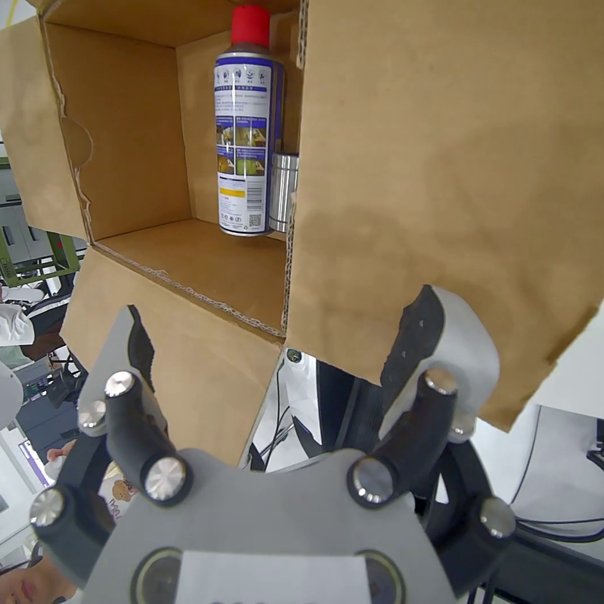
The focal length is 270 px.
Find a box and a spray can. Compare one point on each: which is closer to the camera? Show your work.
Box: pixel (143, 142), depth: about 34.1 cm
Spray can: pixel (247, 142), depth: about 24.0 cm
Depths: 24.0 < 34.1
Answer: spray can
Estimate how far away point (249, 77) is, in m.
0.21
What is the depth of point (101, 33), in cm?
25.8
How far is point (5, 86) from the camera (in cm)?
28.2
